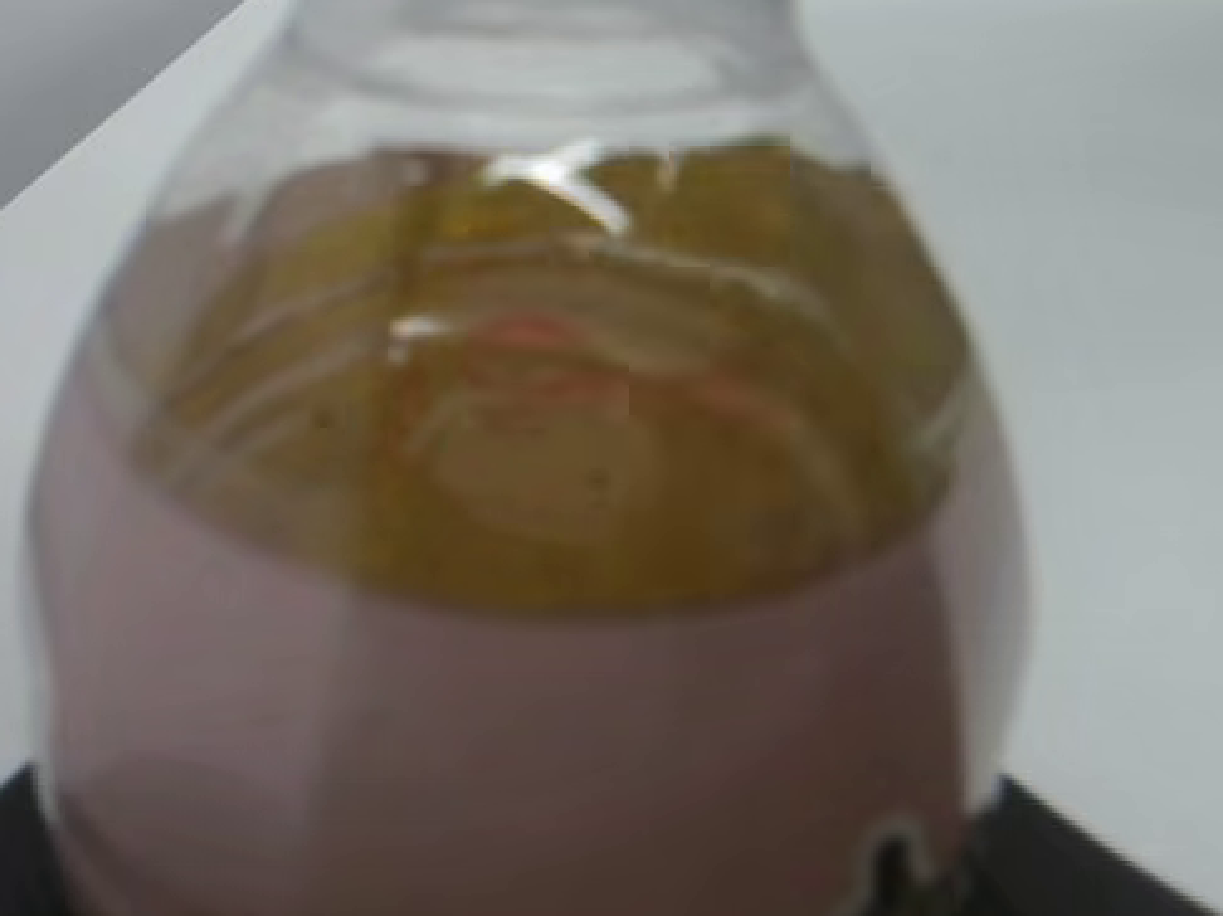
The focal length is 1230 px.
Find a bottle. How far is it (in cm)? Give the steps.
Position in the image: (509, 323)
Edge pixels: (64, 387), (985, 387)
Apparent size = 985 - 64 = 921 px
Actual size: about 27.5 cm
Distance from the camera = focal length * actual size / apparent size = 1230 * 27.5 / 921 = 36.7 cm
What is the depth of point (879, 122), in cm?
39.0
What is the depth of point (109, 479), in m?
0.358
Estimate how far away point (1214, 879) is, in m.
0.200
